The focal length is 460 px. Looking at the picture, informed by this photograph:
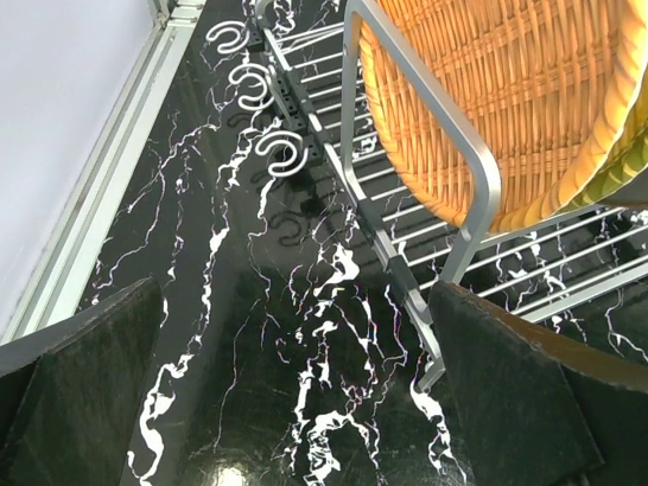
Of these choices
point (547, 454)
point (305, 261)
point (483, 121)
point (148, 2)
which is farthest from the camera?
point (148, 2)

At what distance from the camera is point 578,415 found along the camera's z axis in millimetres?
75

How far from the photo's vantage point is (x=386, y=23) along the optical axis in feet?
0.770

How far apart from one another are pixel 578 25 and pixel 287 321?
31.4 cm

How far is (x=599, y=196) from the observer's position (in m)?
0.191

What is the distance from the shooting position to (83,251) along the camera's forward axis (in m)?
0.448

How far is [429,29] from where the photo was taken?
0.234 meters

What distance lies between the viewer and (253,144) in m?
0.504

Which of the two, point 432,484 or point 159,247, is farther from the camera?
point 159,247

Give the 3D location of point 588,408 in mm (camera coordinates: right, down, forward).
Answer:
(40, 25, 72)

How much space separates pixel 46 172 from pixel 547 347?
0.522 metres

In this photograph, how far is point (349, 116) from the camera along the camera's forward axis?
13.47 inches

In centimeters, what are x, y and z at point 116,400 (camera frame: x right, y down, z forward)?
(-5.0, 3.8, 11.1)

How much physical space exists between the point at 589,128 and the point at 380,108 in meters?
0.146

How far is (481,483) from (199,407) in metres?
0.306

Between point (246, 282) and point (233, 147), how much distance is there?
163 mm

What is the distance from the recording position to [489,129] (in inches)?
8.37

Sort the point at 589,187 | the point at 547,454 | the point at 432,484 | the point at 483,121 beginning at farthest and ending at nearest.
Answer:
the point at 432,484 > the point at 483,121 > the point at 589,187 > the point at 547,454

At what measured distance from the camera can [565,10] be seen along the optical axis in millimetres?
160

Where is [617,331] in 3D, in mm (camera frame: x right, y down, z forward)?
(255, 77, 410)

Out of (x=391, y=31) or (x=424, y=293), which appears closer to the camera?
(x=391, y=31)

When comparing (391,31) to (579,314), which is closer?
(391,31)

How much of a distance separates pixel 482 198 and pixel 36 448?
0.571ft
